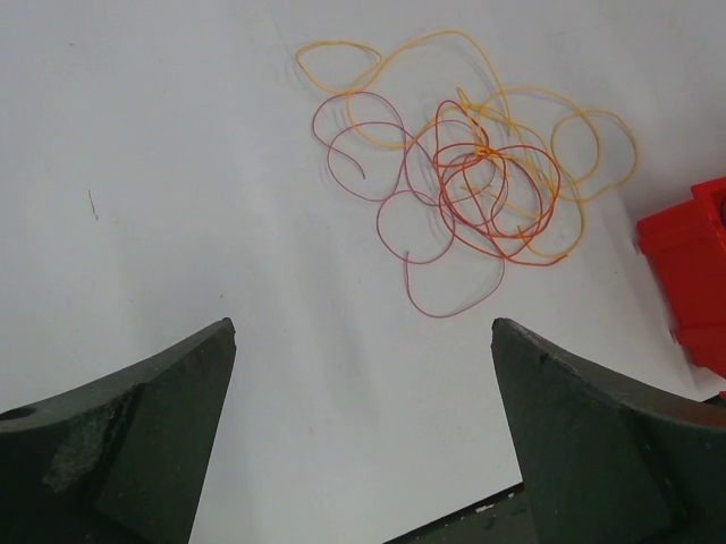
[request] Looking at the image, is the red bin seen at column 684, row 237 situated on the gripper's left or right? Reply in plain English.
[reply] Easy: right.
[request] How far forward is the red bin seen at column 684, row 237, measured from the fingertips along where the gripper points? Reply in plain English.
[reply] 182 mm or so.
